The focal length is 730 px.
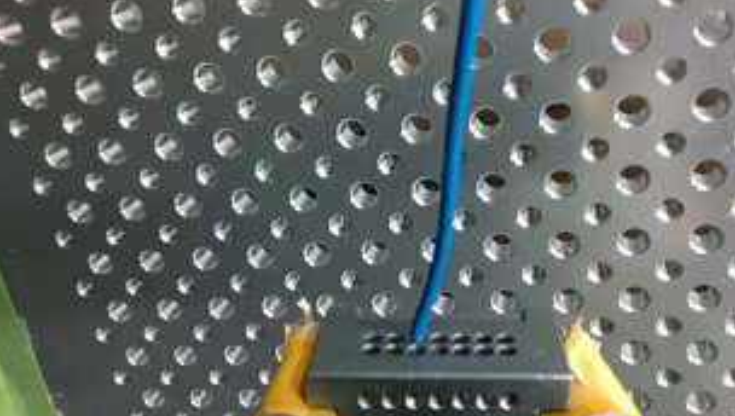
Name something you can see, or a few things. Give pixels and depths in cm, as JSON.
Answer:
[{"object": "dark grey connector", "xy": [438, 378], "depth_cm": 11.0}]

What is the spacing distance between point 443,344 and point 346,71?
11.5cm

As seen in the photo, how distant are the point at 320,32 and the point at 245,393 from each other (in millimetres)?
142

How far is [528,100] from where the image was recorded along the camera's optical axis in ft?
0.660

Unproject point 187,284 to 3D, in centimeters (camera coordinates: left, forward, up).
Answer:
(6.3, 26.2, -2.7)

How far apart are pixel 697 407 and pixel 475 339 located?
151 mm

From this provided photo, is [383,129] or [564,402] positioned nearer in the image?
[564,402]

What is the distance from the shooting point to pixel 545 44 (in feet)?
0.647

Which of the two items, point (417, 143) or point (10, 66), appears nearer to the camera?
point (417, 143)

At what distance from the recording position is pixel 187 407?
286 millimetres

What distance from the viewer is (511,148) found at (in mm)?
208

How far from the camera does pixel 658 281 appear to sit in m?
0.214

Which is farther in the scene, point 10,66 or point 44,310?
point 44,310

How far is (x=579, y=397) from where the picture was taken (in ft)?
0.370

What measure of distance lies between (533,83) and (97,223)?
153 millimetres

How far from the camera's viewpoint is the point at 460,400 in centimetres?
11.1

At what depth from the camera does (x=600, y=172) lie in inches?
8.06

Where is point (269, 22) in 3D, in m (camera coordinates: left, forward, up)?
(0.027, 0.211, 0.052)
